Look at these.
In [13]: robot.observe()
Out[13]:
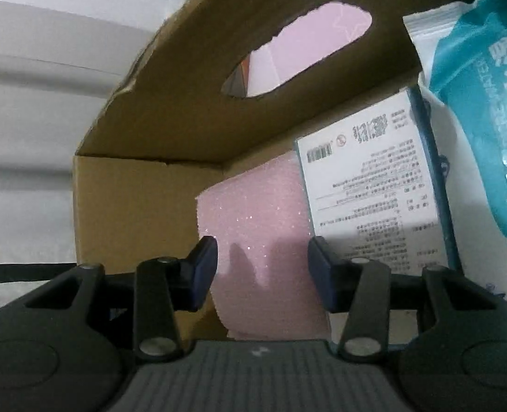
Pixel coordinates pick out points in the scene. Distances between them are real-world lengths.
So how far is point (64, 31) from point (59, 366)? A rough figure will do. about 158 cm
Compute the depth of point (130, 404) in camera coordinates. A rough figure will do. about 4 cm
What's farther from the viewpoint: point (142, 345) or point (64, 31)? point (64, 31)
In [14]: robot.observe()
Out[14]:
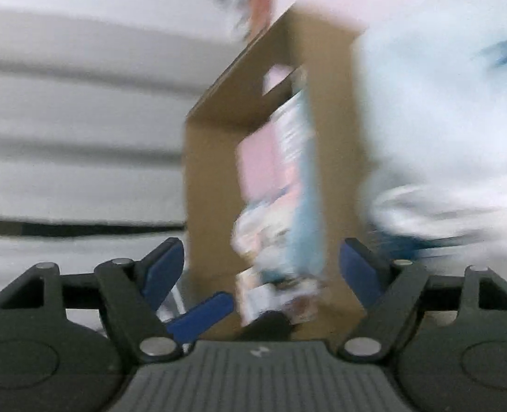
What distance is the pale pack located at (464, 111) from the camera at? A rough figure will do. about 15 cm
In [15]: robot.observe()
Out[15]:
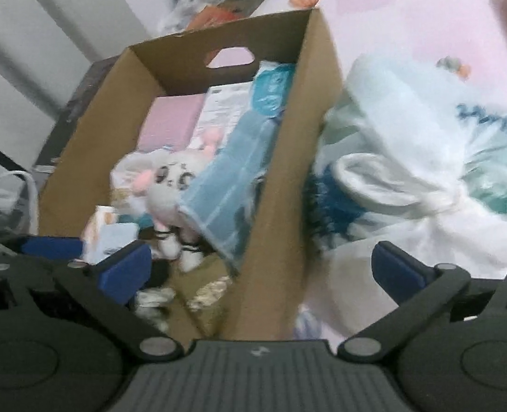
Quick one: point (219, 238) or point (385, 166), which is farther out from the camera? point (219, 238)
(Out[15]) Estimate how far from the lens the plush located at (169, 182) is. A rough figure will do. about 34 cm
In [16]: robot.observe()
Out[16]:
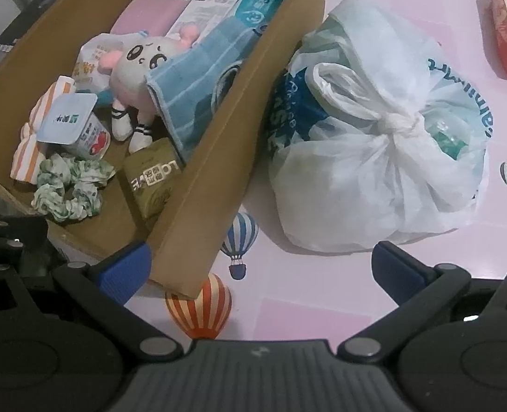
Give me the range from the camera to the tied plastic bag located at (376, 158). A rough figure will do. about 24 cm
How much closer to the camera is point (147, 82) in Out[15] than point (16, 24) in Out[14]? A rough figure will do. 72 cm
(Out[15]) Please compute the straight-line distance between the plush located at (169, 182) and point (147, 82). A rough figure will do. about 24 cm
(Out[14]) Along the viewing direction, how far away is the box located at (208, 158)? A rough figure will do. about 52 cm
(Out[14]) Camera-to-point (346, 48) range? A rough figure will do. about 26 cm
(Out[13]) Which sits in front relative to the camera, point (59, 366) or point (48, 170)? point (59, 366)
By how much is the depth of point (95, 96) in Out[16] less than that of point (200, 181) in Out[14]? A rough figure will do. 20 cm
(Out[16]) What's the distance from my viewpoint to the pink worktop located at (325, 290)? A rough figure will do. about 29 cm
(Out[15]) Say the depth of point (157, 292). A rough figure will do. about 35 cm
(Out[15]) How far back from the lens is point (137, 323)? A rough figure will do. about 7 cm
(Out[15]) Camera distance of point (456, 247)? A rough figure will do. about 21 cm
